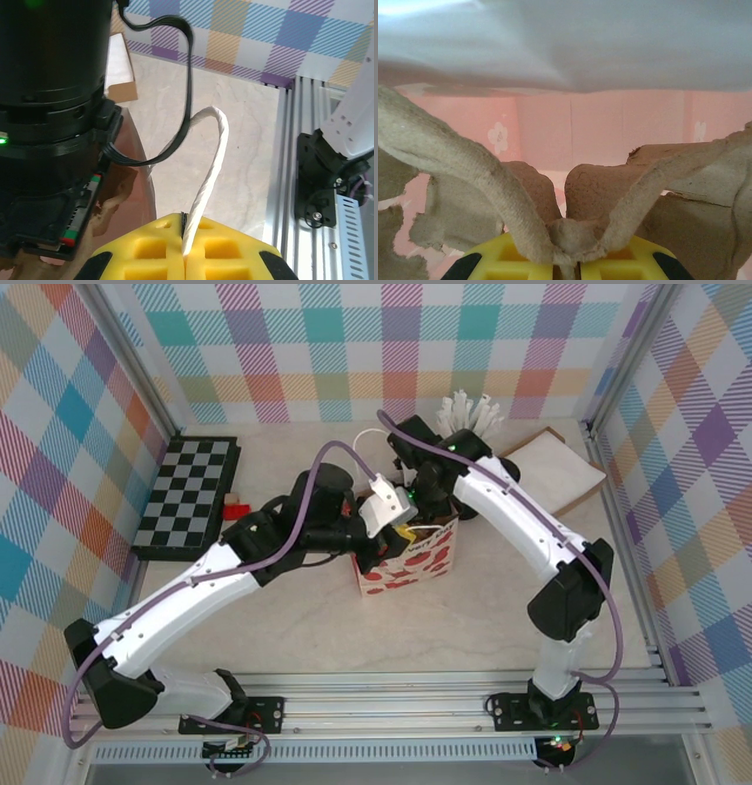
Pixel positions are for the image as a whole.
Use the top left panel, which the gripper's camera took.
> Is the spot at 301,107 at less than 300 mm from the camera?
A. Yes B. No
B.
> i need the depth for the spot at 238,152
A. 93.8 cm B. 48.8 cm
B.
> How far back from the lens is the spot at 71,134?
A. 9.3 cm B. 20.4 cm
A.
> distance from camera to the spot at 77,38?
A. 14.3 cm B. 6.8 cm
B.
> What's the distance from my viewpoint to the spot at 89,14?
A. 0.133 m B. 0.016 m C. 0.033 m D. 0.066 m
D.
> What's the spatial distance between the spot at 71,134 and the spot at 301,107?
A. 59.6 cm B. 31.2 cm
A.
